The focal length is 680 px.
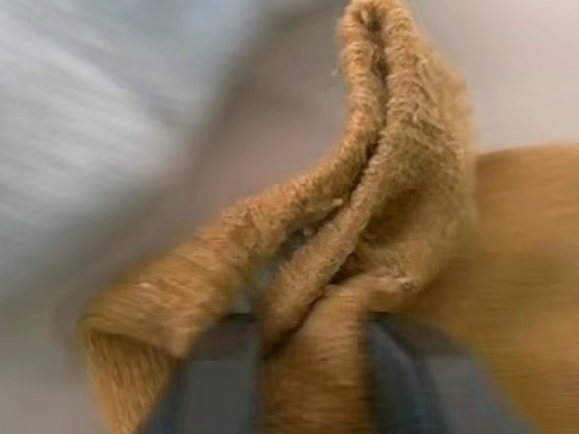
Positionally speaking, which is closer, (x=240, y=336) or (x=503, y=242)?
(x=240, y=336)

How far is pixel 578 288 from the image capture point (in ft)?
0.378

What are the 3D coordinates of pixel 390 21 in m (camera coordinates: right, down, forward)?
(0.015, -0.029, 0.106)

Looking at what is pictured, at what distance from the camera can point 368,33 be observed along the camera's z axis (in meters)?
0.107

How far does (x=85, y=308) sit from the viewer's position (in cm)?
9.5

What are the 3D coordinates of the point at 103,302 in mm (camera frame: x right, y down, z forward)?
(-26, 12, 92)

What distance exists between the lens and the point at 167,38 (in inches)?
3.98

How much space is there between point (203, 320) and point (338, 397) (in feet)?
0.070

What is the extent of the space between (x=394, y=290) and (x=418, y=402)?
0.027m

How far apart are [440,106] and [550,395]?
50 mm

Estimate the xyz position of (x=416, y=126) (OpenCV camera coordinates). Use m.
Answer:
(0.018, -0.013, 0.098)

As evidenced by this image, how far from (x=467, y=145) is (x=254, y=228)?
35 millimetres

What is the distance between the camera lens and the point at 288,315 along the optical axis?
0.308ft

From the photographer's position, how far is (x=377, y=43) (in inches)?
4.19

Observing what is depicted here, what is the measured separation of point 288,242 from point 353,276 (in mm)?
11

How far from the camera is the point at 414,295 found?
0.101 m

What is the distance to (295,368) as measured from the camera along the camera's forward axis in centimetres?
9.3

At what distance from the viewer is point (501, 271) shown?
11.3 cm
